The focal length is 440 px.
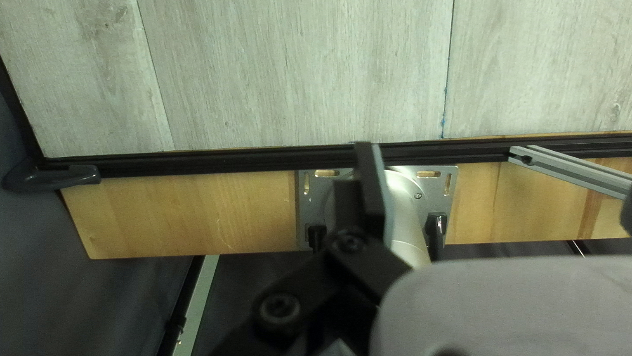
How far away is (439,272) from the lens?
8.0 cm

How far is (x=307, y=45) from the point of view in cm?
44.8

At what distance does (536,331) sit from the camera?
0.070 m

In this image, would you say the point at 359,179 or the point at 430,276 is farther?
the point at 359,179

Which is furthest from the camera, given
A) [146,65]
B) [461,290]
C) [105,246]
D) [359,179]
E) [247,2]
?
[105,246]

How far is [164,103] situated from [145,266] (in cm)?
34.7

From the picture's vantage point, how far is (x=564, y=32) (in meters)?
0.433

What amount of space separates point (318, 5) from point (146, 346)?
558mm

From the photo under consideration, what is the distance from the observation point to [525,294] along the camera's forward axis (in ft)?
0.247

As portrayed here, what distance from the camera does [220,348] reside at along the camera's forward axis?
0.307 ft

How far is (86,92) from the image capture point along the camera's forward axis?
0.482 metres

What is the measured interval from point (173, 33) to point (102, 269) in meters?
0.364

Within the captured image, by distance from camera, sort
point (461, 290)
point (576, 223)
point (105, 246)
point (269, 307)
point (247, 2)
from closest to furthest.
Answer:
point (461, 290) < point (269, 307) < point (247, 2) < point (576, 223) < point (105, 246)

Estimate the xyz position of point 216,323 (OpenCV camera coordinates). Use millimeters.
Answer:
(-168, 244, 763)

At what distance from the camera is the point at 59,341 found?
53.8cm

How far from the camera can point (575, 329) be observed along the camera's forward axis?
2.74 inches

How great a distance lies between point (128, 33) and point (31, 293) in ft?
1.029

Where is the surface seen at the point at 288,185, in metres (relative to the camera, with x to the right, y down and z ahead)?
(-0.033, 0.009, 0.539)

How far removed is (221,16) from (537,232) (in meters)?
0.459

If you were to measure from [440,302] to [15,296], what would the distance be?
55.2 cm

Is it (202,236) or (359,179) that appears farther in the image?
(202,236)

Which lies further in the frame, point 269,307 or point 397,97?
point 397,97

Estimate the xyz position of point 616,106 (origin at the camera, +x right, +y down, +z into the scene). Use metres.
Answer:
(0.324, -0.077, 0.472)
